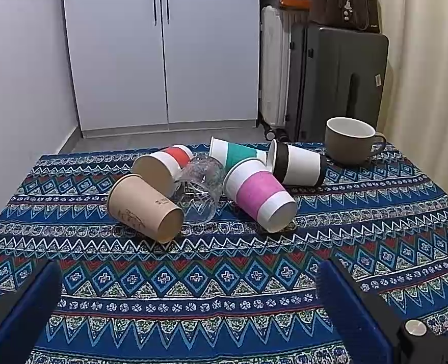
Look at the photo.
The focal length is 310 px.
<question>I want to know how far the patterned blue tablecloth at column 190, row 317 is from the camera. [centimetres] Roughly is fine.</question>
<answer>Maybe 31 centimetres.</answer>
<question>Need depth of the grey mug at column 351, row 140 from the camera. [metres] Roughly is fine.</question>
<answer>0.54 metres from the camera.</answer>
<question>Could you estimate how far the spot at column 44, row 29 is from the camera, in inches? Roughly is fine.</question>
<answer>44 inches from the camera.</answer>
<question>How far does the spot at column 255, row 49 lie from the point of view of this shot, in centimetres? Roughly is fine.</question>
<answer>155 centimetres, roughly.</answer>
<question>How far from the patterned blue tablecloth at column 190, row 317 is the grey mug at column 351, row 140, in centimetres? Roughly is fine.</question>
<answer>About 42 centimetres.</answer>
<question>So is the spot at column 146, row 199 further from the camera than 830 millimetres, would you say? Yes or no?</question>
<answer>No</answer>
